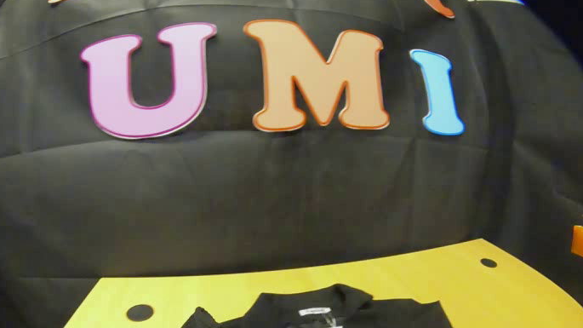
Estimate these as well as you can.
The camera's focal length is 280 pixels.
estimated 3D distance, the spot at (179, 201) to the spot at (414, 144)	57.7 cm
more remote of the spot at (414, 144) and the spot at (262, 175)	the spot at (414, 144)
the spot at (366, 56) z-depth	58.5 cm
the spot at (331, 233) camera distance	60.7 cm
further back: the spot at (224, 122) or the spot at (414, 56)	the spot at (414, 56)
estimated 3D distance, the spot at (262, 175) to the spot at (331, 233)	22.4 cm
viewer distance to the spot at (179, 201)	50.6 cm
